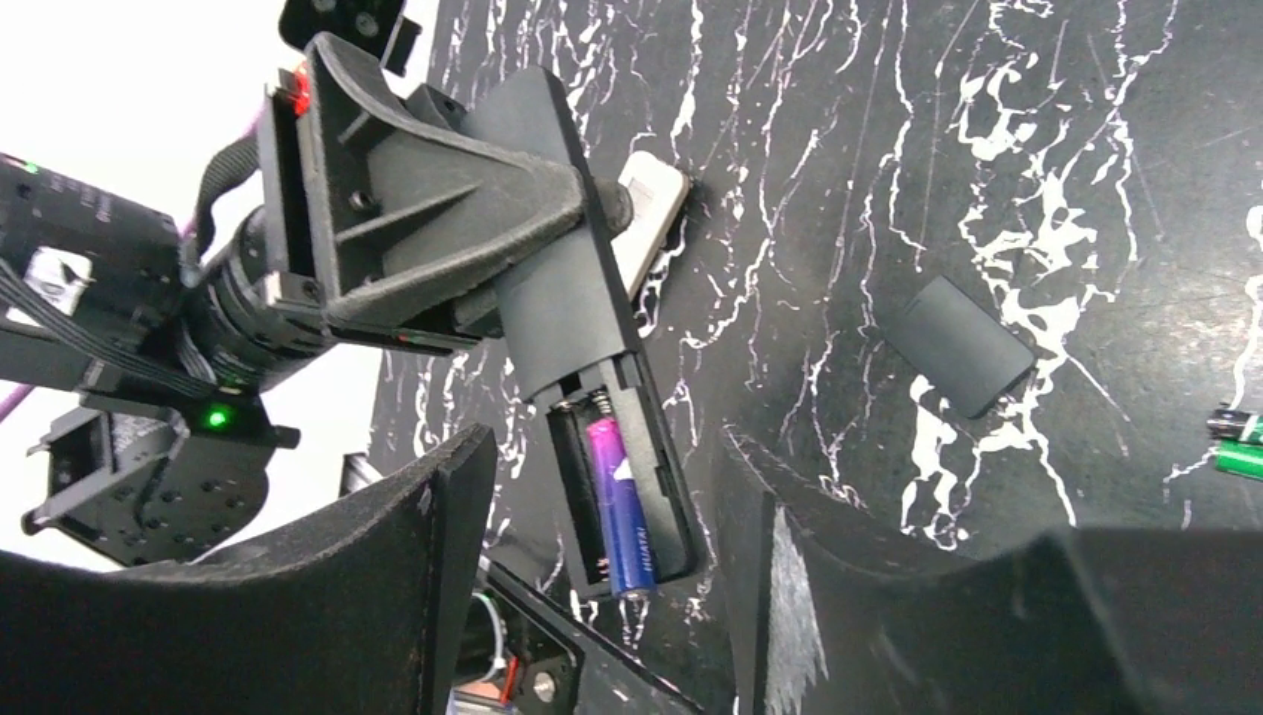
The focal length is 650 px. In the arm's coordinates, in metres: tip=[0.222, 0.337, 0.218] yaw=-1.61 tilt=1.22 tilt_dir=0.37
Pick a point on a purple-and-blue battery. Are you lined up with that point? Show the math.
Purple-and-blue battery: at (624, 529)
Spot straight below the gripper: (632, 441)
Error right in the picture: about 0.002 m
Error up in the picture: about -0.020 m
Picture right, in the arm's axes = (cos(yaw), sin(yaw)) = (cos(-1.61), sin(-1.61)) = (-0.039, -0.999)
Picture up, in the arm's axes = (-sin(yaw), cos(yaw)) = (0.999, -0.039)
Move = error right * picture right + error up * picture up = 0.002 * (-0.039, -0.999) + (-0.020) * (0.999, -0.039) = (-0.020, -0.001) m
Goal = tip + move = (0.222, 0.337) + (-0.020, -0.001) = (0.202, 0.336) m
Distance to move = sqrt((-0.020)^2 + (-0.001)^2) = 0.02002 m
Lined up (within 0.02 m)? 0.02002 >= 0.02, so no
